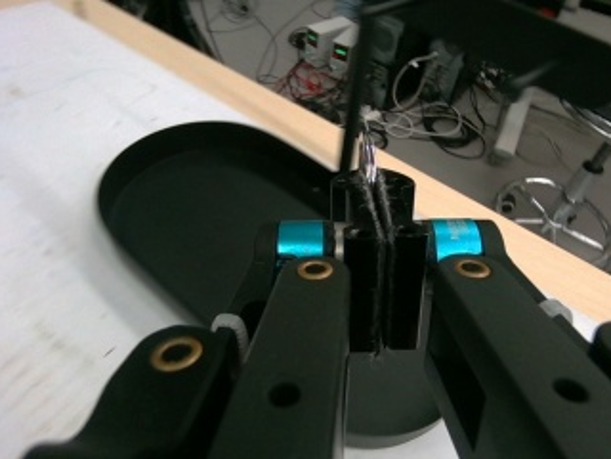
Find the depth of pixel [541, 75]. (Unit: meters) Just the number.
0.165
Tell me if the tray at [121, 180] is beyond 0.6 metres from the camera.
No
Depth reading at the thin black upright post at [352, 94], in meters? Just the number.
0.248
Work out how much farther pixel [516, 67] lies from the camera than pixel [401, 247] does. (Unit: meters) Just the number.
0.084
